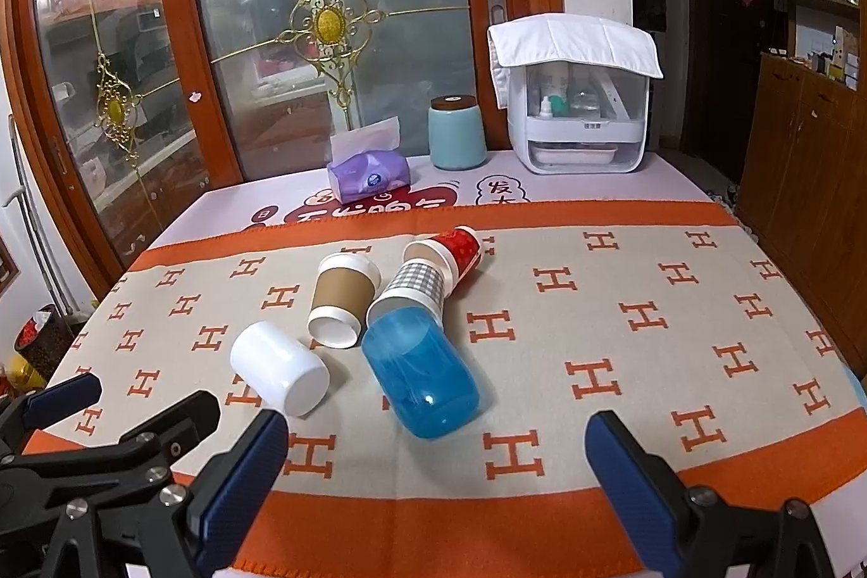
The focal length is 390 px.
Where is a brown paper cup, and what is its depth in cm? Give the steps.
Position in the image: (349, 281)
Opposite edges: (334, 347), (354, 253)
Size in the image = √((354 - 334)² + (347 - 253)²) = 96 px
Actual size ≈ 10.2 cm
Distance from the camera = focal length × actual size / size in the image = 390 × 10.2 / 96 = 41.4 cm
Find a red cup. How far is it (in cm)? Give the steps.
Position in the image: (454, 252)
Opposite edges: (430, 237), (468, 272)
Size in the image = √((468 - 430)² + (272 - 237)²) = 52 px
Actual size ≈ 5.7 cm
Distance from the camera = focal length × actual size / size in the image = 390 × 5.7 / 52 = 42.8 cm
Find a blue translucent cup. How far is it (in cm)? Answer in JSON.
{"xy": [430, 389], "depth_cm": 29.5}
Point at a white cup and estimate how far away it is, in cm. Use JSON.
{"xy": [275, 364], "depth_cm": 32.2}
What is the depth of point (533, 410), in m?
0.322
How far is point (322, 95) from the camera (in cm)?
75.6
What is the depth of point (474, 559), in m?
0.231
